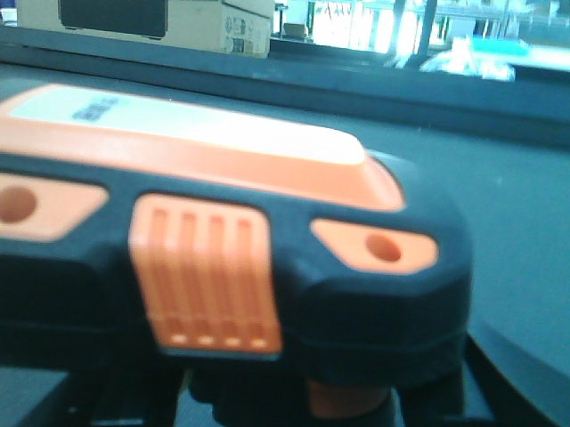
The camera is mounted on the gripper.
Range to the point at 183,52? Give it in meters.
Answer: Looks like 0.818 m.
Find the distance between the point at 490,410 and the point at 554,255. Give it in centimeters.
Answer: Around 39.7 cm, point to point.
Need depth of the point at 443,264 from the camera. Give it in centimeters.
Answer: Close to 6.3 cm.
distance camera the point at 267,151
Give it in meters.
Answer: Depth: 0.080 m.
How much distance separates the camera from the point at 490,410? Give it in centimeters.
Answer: Roughly 7.5 cm.
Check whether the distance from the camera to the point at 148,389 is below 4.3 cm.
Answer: no
